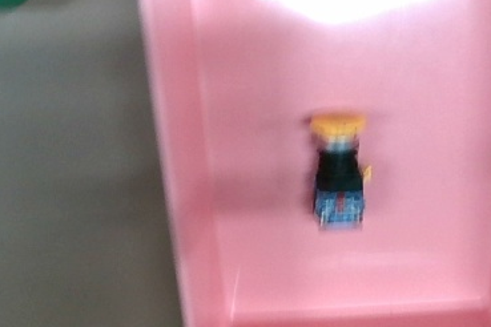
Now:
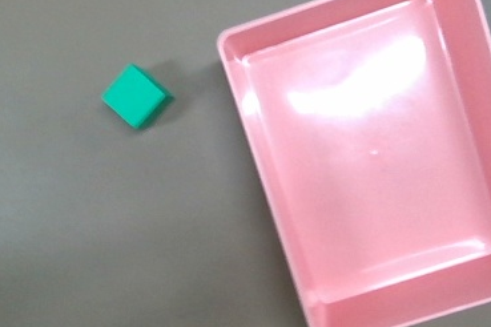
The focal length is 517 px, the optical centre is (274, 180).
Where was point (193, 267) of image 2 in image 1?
[56, 231]
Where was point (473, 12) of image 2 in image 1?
out of view
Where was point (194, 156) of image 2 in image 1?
[83, 71]
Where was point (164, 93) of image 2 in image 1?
out of view
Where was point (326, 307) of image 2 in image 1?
out of view
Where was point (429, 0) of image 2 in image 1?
out of view
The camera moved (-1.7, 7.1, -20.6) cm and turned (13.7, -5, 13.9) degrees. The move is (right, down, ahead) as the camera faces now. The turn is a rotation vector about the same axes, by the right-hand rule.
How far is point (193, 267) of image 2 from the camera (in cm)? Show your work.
Same point in image 1: (56, 231)
Lens distortion: small
Without the rotation = (56, 231) rotated by (-13.7, 5, -13.9) degrees = (129, 405)
Shift in y = 405 - 267 = 138 px
Pixels from centre = 405 - 180 = 225 px
Depth = (focal length * move down - pixels from centre * move ahead) / shift = (517 * 7.1 - 225 * (-20.6)) / 138 = (3670.7 - (-4635)) / 138 = 8305.7 / 138 = 60.2 cm
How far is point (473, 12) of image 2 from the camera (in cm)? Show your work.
Same point in image 1: out of view, so can't triangulate
Depth ~ 47.9 cm
